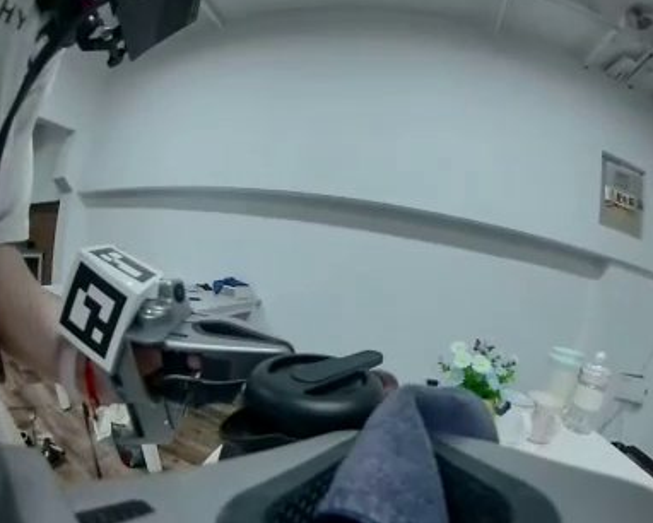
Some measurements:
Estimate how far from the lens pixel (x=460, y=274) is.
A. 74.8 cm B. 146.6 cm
B
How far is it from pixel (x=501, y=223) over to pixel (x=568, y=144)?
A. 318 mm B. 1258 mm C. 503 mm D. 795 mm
D
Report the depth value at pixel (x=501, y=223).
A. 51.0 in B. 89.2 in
A
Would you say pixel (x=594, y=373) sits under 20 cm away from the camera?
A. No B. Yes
A
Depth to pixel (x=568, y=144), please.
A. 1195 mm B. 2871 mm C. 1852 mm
A
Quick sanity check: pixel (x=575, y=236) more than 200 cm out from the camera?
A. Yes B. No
B
